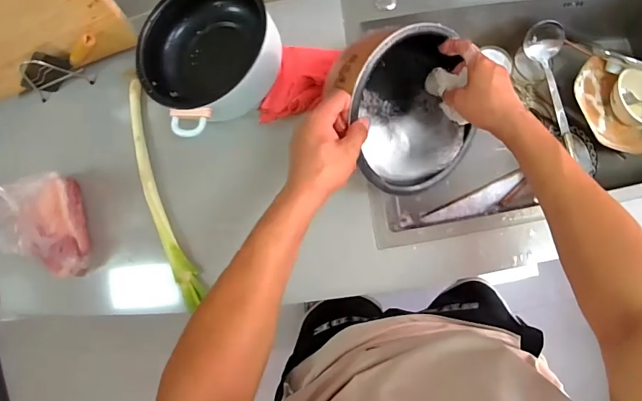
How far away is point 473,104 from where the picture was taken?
47.4 centimetres

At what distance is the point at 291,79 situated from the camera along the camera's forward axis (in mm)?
694

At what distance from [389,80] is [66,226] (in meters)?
0.627

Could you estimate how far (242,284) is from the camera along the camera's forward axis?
39.9cm

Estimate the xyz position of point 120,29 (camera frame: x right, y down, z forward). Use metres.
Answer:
(-0.363, -0.287, 0.683)

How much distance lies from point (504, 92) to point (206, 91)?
46.7 cm

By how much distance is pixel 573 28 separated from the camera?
0.812 metres

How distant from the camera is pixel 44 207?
70.6cm

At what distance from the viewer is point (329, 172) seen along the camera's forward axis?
1.529ft

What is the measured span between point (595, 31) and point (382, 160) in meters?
0.627

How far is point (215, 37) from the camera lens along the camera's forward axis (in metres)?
0.718

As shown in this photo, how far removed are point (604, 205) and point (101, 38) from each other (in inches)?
31.49

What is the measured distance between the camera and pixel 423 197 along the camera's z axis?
0.859 m

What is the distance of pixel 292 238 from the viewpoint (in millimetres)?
447

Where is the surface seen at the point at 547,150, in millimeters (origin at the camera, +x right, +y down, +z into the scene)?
(224, -48, 398)

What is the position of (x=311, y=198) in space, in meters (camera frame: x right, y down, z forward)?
(-0.009, -0.003, 0.461)
